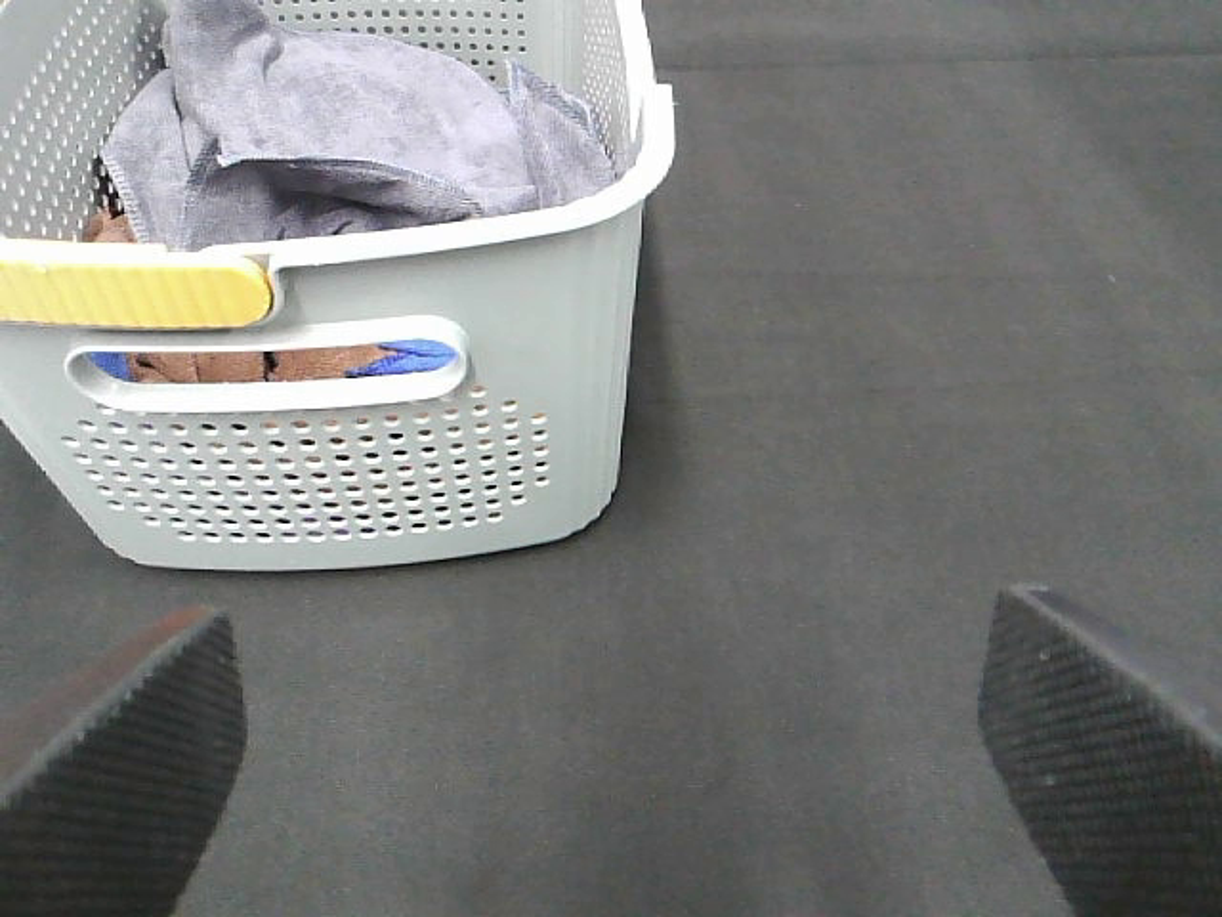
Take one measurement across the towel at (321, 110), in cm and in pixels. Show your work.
Real span: about 22.3 cm
Endpoints: (113, 131), (555, 87)
Span in the image = sqrt((555 - 113)^2 + (131 - 87)^2) = 444 px
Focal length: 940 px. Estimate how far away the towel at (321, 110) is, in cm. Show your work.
Distance = focal length * real span / span in the image = 940 * 22.3 / 444 = 47.2 cm
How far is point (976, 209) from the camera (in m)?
0.585
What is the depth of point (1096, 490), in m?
0.447
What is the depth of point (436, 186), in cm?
44.1
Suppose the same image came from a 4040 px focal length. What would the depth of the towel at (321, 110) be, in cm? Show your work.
Distance = focal length * real span / span in the image = 4040 * 22.3 / 444 = 202.9 cm
